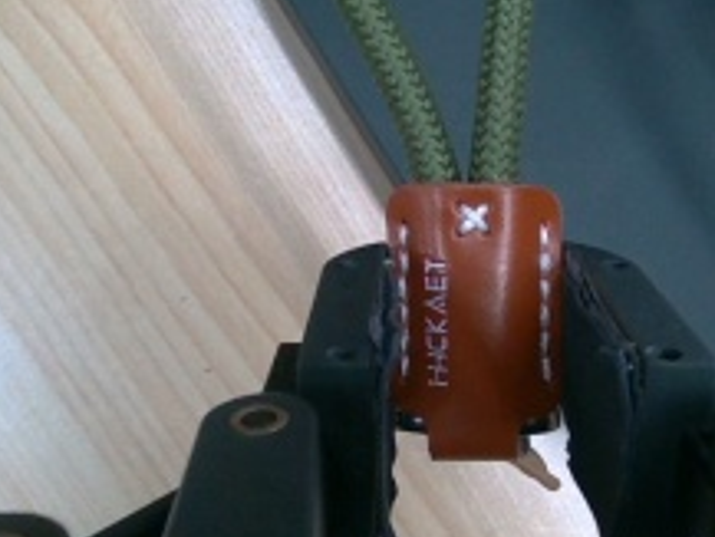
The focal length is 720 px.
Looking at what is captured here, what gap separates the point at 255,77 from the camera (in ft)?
0.779

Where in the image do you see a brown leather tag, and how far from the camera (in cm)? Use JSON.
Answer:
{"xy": [472, 327], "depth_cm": 8.2}

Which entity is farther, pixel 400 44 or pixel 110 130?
pixel 110 130

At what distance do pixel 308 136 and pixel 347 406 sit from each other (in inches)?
6.89

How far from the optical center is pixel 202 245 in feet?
0.771

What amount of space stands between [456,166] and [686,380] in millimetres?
37

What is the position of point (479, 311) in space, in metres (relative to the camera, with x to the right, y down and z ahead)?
(0.014, 0.005, 0.082)

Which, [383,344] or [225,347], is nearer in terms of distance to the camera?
[383,344]

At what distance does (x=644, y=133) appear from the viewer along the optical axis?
0.767ft

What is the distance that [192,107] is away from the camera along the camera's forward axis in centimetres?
23.7

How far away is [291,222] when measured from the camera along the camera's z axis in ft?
0.771

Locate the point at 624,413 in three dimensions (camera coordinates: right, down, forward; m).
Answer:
(0.027, 0.014, 0.069)

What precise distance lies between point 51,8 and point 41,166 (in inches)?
2.05

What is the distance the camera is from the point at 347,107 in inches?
9.32

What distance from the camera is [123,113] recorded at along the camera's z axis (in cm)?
23.8

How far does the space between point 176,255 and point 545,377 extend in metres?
0.172

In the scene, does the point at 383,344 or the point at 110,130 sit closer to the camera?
the point at 383,344

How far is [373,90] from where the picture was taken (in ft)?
0.777
